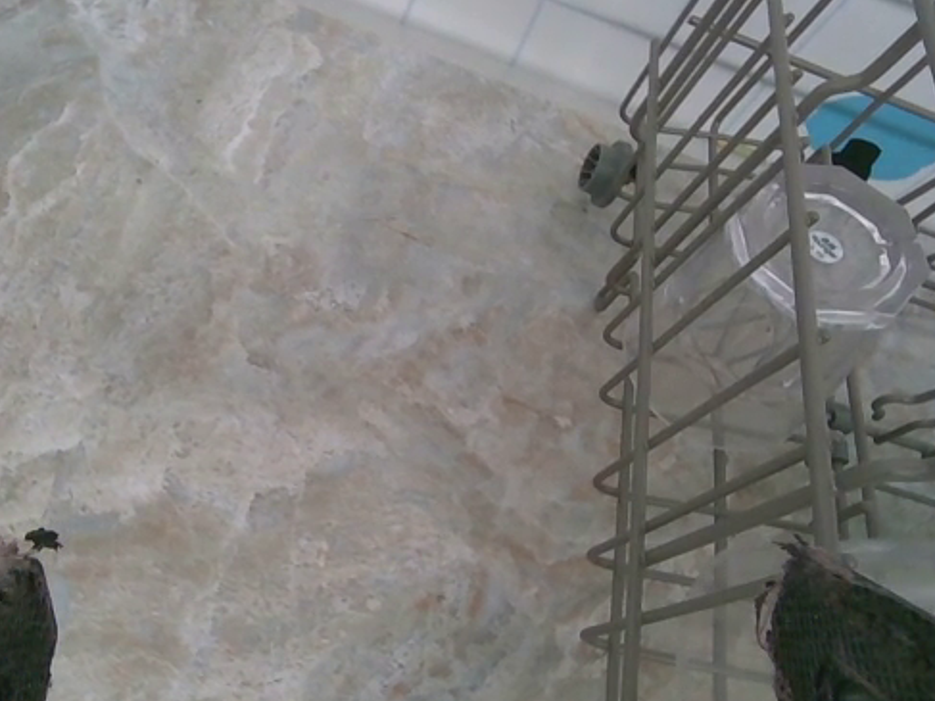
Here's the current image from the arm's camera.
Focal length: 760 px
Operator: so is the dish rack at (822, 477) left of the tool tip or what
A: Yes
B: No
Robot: B
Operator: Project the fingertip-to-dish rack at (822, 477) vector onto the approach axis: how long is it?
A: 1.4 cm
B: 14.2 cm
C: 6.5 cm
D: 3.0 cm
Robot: C
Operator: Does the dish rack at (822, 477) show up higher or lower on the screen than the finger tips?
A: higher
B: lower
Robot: A
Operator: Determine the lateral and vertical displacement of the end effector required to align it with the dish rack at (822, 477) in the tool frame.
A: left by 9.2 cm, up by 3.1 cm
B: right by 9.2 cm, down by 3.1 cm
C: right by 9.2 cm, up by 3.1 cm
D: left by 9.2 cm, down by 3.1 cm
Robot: B
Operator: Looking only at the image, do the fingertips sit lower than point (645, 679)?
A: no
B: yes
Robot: A
